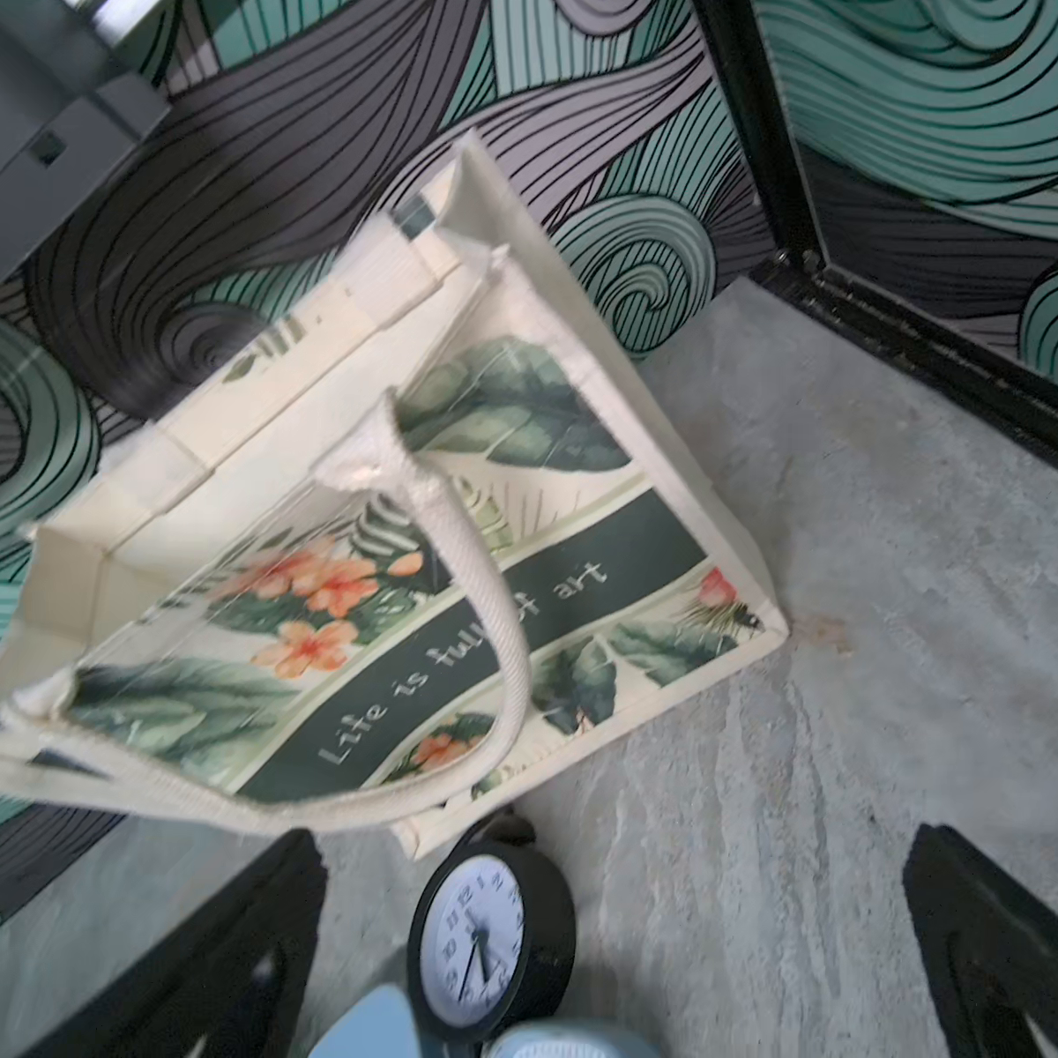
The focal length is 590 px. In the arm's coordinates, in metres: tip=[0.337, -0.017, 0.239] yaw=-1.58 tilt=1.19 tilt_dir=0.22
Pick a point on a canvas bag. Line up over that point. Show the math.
Canvas bag: at (331, 597)
Going straight down, the gripper lands at: (871, 971)
Offset right in the image ~ -0.147 m
Offset up in the image ~ 0.107 m
Image right, in the arm's axes = (cos(yaw), sin(yaw)) = (cos(-1.58), sin(-1.58)) = (-0.009, -1.000)
Image up, in the arm's axes = (-sin(yaw), cos(yaw)) = (1.000, -0.009)
Move = offset right * image right + offset up * image up = -0.147 * (-0.009, -1.000) + 0.107 * (1.000, -0.009) = (0.108, 0.146) m
Goal = tip + move = (0.337, -0.017) + (0.108, 0.146) = (0.445, 0.129) m
Distance to move = sqrt(0.108**2 + 0.146**2) = 0.182 m
Lined up to begin with (within 0.02 m)? 0.182 >= 0.02, so no
